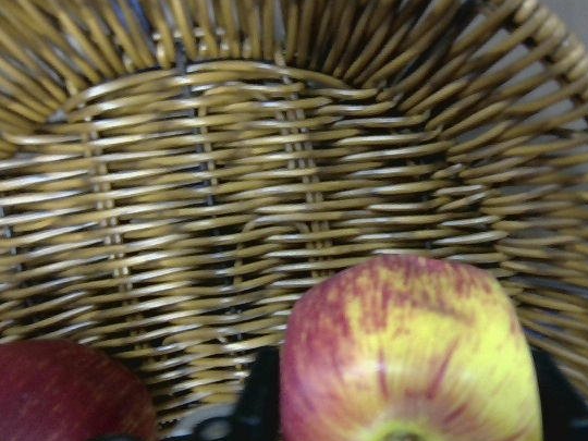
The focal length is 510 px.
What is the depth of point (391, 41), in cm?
13.7
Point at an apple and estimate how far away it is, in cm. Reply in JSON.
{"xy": [407, 368], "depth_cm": 10.5}
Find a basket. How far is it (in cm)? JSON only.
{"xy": [235, 123], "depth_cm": 15.6}
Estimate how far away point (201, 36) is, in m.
0.145
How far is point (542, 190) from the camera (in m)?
0.148
